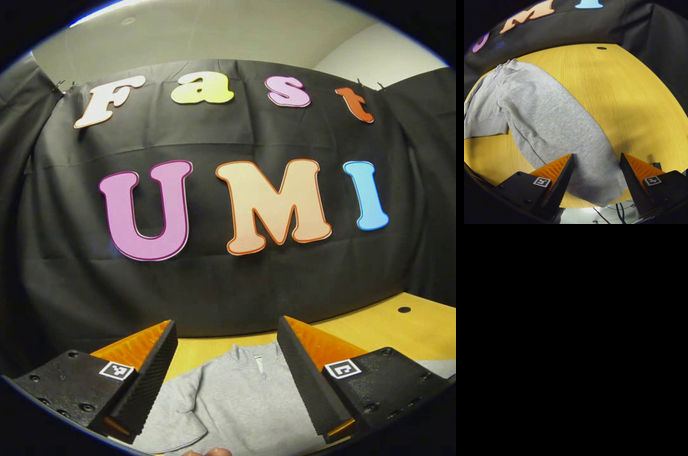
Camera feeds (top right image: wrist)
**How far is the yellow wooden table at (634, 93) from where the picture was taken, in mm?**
Approximately 209 millimetres.

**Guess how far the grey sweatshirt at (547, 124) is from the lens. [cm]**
17.3 centimetres.

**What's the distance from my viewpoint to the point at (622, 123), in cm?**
Roughly 16.8 centimetres from the viewpoint.

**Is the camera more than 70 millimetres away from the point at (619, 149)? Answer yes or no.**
yes

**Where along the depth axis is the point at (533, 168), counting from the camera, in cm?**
13.2 centimetres, roughly.

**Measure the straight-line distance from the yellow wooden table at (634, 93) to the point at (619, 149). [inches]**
Straight line: 6.2 inches.

